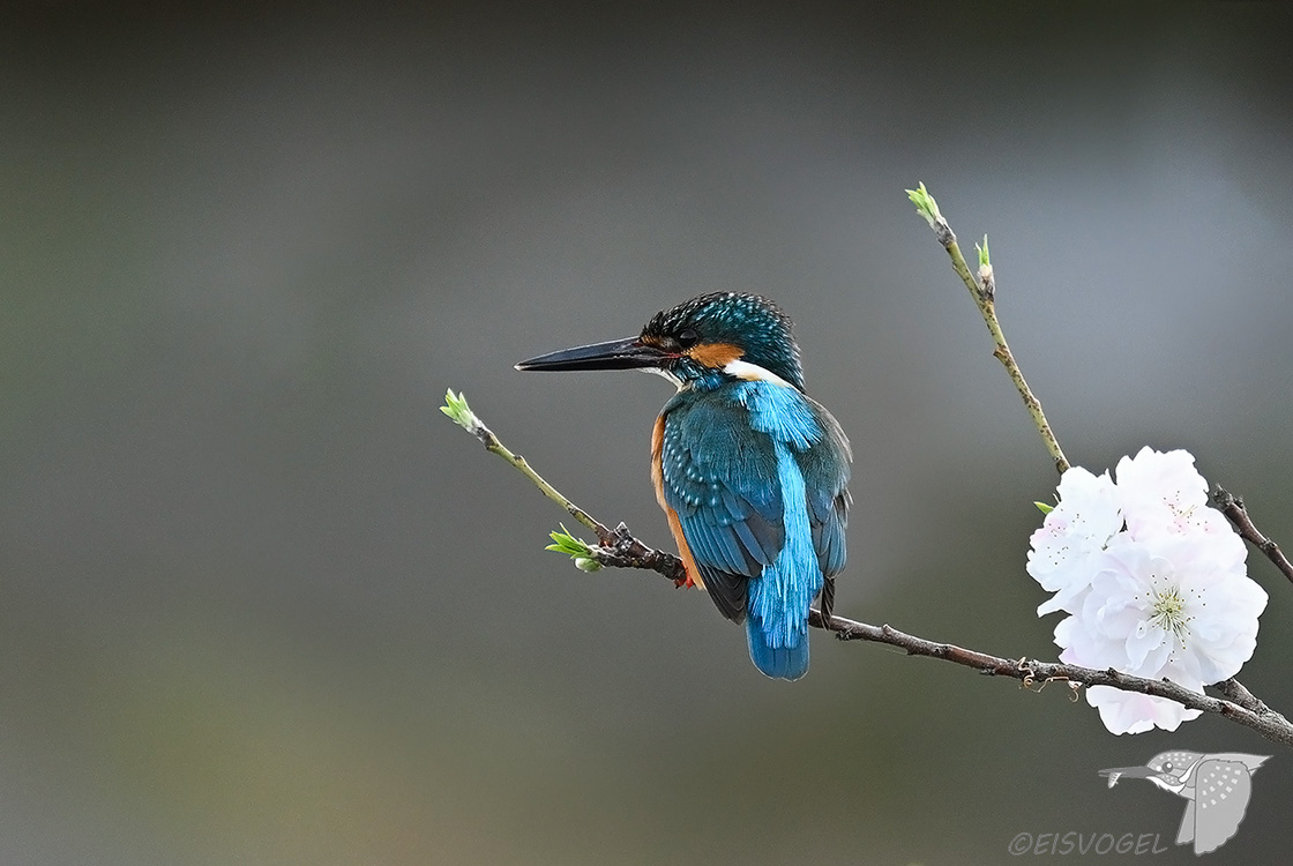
What's the depth of the tree branch near (989,313) in this frame? I need it in millimeters. -> about 507 millimetres
The kingfisher near (741,467) is further than the blossom cluster near (1148,584) by how much? I need it in millimeters. -> about 173 millimetres
Which is closer to where the photo was taken from, point (1219,595) or point (805,476)? -> point (1219,595)
Depth to point (733,562), please. I need it in millimeters. -> about 634 millimetres
Point (771,343): more than 500 millimetres from the lens or not? True or false? -> true
How far does the tree branch near (989,313) sit from the blossom cluster near (1148,584)? I need it in millimeters. -> about 84 millimetres
